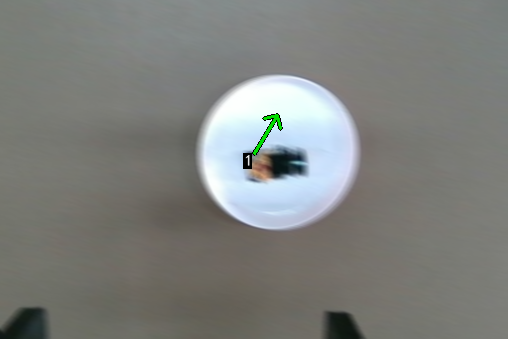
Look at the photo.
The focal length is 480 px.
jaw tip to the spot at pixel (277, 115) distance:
425 mm
